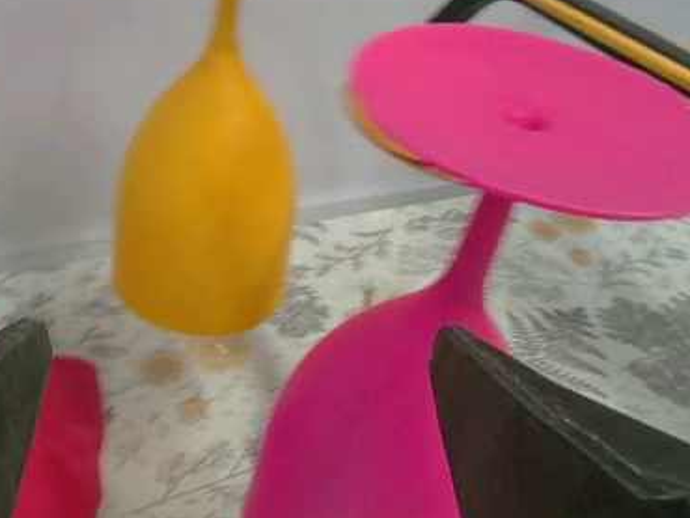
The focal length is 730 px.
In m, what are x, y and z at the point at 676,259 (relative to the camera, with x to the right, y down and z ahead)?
(0.276, 0.001, 0.648)

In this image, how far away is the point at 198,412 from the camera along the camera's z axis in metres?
0.43

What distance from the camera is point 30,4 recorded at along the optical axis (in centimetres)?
40.7

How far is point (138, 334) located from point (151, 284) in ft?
0.61

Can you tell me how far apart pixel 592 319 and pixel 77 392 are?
375 mm

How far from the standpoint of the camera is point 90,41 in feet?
1.45

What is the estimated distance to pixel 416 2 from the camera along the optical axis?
54.5cm

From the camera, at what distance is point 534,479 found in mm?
101

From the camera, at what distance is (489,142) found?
0.447 feet

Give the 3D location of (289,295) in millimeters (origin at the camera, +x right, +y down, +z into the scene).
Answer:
(-41, 26, 522)

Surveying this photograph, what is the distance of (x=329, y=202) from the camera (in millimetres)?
632

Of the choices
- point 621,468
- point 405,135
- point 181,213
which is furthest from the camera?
point 181,213

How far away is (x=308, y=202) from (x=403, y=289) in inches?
4.95

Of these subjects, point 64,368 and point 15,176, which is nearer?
point 64,368

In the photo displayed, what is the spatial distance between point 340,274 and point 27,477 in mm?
274

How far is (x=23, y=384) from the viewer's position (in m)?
0.13

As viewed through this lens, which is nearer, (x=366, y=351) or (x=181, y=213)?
(x=366, y=351)

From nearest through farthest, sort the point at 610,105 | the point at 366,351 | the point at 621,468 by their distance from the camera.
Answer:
the point at 621,468
the point at 610,105
the point at 366,351

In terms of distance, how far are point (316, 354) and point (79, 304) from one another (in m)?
0.32

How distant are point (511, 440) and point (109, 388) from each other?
36.3 centimetres

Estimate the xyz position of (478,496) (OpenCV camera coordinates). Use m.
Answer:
(0.022, 0.039, 0.124)

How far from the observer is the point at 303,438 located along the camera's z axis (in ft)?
0.65

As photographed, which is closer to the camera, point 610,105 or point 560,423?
point 560,423
